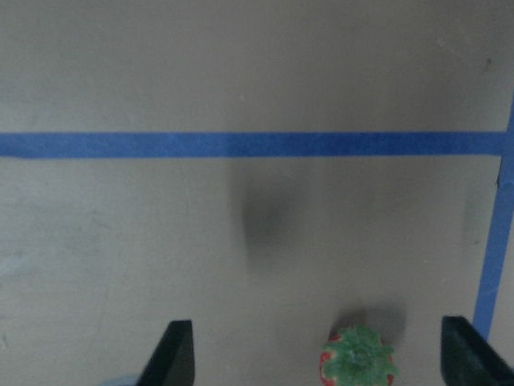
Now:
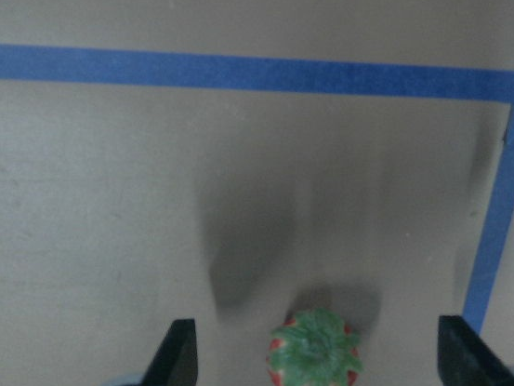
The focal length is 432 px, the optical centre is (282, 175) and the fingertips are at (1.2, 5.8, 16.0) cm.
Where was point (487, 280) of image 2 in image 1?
[491, 295]
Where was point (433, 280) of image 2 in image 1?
[448, 297]
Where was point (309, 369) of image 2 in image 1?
[358, 375]
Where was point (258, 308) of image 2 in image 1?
[308, 327]
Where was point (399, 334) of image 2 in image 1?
[422, 343]
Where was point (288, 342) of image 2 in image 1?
[338, 354]
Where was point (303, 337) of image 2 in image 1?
[350, 349]
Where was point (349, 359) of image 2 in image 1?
[387, 365]
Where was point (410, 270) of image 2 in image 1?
[429, 290]
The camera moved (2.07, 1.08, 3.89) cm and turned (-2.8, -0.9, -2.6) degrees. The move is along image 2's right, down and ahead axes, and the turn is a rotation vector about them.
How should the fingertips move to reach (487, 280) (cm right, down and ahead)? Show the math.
Same point in image 1: (491, 295)
Lens distortion: small
Without the rotation = (491, 295) rotated by (2.8, 0.9, 2.6) degrees = (492, 283)
Shift in x = 492 - 487 = 5 px, too small to triangulate
Depth by eye: about 16.6 cm
Right of the camera = (x - centre x) * depth / focal length = (487 - 282) * 16.6 / 432 = 7.9 cm
Down from the camera = (y - centre y) * depth / focal length = (280 - 175) * 16.6 / 432 = 4.0 cm
From the fingertips = (right, down, depth) - fingertips = (7.9, 4.0, 16.6) - (1.2, 5.8, 16.0) = (6.7, -1.8, 0.6) cm
Would closing now pinch that exact spot? no
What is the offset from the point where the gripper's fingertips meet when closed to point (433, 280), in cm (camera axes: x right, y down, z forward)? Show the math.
Same point in image 1: (448, 297)
Lens distortion: small
Without the rotation = (448, 297) rotated by (2.8, 0.9, 2.6) degrees = (448, 283)
Shift in x = 448 - 433 = 15 px
Pixels from centre = 448 - 282 = 166 px
Depth = (focal length * move right - pixels from centre * move ahead) / shift = (432 * 2.07 - 166 * 3.89) / 15 = (894.24 - 645.74) / 15 = 248.5 / 15 = 16.6 cm
Right of the camera = (x - centre x) * depth / focal length = (433 - 282) * 16.6 / 432 = 5.8 cm
Down from the camera = (y - centre y) * depth / focal length = (280 - 175) * 16.6 / 432 = 4.0 cm
From the fingertips = (right, down, depth) - fingertips = (5.8, 4.0, 16.6) - (1.2, 5.8, 16.0) = (4.6, -1.8, 0.6) cm
Would closing now pinch that exact spot? maybe
